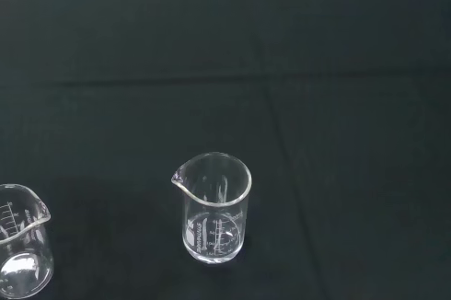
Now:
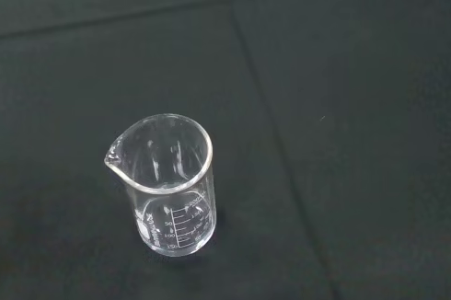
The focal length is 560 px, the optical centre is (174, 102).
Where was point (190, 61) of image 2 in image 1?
[231, 120]
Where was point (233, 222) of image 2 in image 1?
[256, 244]
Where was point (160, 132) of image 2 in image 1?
[214, 165]
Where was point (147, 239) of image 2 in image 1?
[191, 246]
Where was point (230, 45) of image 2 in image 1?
[263, 112]
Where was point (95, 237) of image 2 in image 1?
[149, 242]
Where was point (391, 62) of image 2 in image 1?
[389, 142]
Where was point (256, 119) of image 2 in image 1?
[279, 171]
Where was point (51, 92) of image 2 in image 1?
[118, 130]
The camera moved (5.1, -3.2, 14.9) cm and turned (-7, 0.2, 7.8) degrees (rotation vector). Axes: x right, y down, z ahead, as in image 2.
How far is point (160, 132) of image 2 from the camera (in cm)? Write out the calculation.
Match in image 1: (214, 165)
Lens distortion: small
With the camera's turn undone = (214, 165) rotated by (7, -0.2, -7.8) degrees = (215, 91)
Disparity in x = 215 − 160 = 55 px
Pixels from centre = 215 − 174 = 41 px
Depth = (focal length × move right − pixels from centre × move ahead) ÷ disparity = (560 × 5.1 − 41 × 14.9) ÷ 55 = (2856 − 610.9) ÷ 55 = 2245.1 ÷ 55 = 40.8 cm
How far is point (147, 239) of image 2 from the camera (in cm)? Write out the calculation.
Match in image 1: (191, 246)
Lens distortion: small
With the camera's turn undone = (191, 246) rotated by (7, -0.2, -7.8) degrees = (203, 172)
Disparity in y = 172 − 239 = -67 px
Pixels from centre = 172 − 102 = 70 px
Depth = (focal length × move down − pixels from centre × move ahead) ÷ disparity = (560 × (-3.2) − 70 × 14.9) ÷ (-67) = (-1792 − 1043) ÷ (-67) = -2835 ÷ (-67) = 42.3 cm
